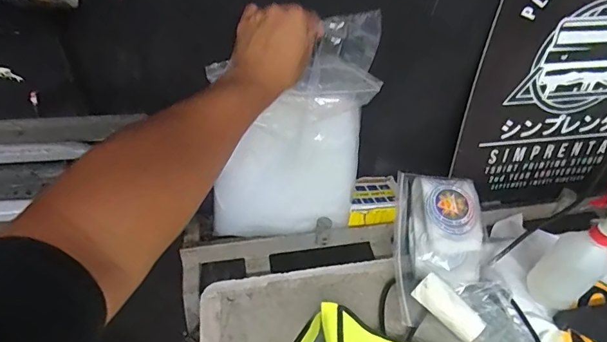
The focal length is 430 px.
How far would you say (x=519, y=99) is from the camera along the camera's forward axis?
0.72 m

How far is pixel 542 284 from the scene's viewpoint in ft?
2.07

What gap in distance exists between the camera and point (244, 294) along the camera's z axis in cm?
66.7

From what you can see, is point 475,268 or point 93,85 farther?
point 475,268

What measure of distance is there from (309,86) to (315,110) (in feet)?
0.12

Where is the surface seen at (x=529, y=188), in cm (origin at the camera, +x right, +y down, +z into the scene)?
(45.4, 3.5, 86.2)

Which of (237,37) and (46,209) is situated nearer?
(46,209)

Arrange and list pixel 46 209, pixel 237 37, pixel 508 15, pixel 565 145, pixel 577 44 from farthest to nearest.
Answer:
pixel 565 145 → pixel 577 44 → pixel 508 15 → pixel 237 37 → pixel 46 209

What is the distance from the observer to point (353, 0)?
63.4 cm

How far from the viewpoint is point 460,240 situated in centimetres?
70.5

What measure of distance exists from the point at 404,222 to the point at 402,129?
0.16m

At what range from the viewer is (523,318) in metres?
0.65

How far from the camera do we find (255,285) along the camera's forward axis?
0.68m

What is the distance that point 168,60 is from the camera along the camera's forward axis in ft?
1.94

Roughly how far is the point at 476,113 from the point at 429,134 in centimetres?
8.5

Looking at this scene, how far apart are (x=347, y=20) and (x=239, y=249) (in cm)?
41.5

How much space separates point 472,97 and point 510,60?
77 millimetres

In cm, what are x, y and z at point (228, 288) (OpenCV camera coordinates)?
(-11.6, 18.0, 67.3)

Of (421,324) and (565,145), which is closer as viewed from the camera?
(421,324)

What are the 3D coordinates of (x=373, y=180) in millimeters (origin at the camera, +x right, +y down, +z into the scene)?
(128, 17, 797)

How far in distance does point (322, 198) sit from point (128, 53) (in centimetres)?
34.6

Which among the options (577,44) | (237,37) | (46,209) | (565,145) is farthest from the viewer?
(565,145)

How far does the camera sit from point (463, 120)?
72.7 cm
